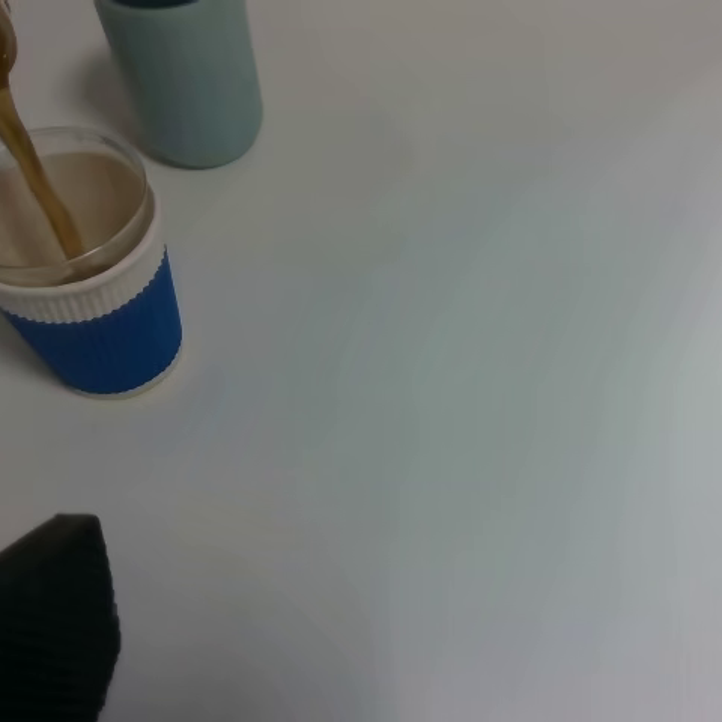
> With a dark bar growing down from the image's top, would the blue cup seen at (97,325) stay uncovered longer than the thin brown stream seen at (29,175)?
yes
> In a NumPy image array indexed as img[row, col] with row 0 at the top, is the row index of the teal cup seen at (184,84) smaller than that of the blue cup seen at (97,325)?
yes
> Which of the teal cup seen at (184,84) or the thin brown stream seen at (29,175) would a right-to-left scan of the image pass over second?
the thin brown stream
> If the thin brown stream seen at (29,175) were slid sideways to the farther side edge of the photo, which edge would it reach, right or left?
right
